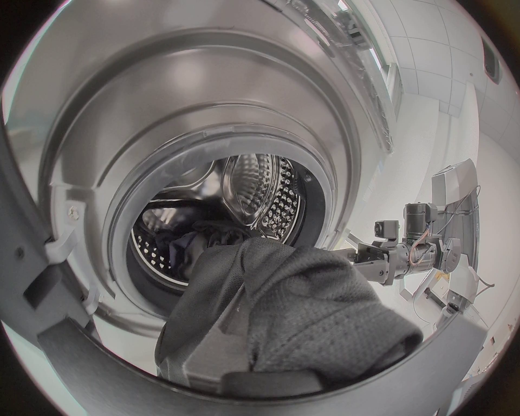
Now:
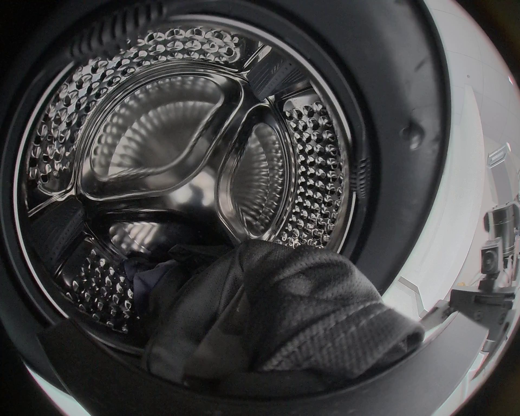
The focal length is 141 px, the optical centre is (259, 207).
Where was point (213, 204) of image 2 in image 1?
[218, 193]
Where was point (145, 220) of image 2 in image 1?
[170, 207]
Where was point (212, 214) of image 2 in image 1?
[217, 199]
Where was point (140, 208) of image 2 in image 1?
[167, 199]
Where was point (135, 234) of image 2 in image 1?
[162, 217]
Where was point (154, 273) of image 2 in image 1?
[184, 239]
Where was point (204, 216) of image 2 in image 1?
[211, 201]
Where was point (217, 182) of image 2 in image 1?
[220, 179]
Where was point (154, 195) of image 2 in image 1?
[177, 190]
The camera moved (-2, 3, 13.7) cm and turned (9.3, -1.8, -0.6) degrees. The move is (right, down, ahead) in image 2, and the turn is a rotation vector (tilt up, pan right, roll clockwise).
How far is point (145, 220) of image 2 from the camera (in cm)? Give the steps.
In image 1: (170, 207)
Lens distortion: too large to triangulate
Depth: about 23.0 cm
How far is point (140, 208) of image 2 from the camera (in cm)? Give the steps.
In image 1: (167, 199)
Lens distortion: too large to triangulate
Depth: about 21.6 cm
